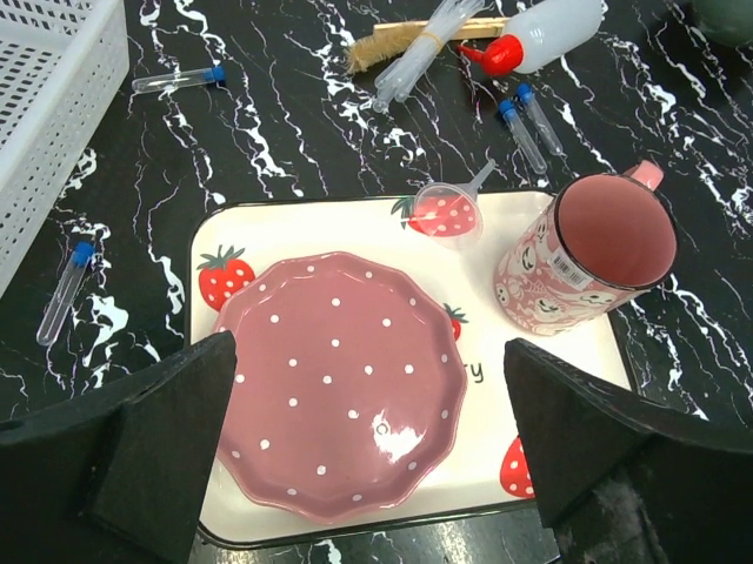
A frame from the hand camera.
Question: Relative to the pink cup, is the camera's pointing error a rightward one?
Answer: no

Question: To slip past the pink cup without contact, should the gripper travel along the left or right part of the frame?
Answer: left

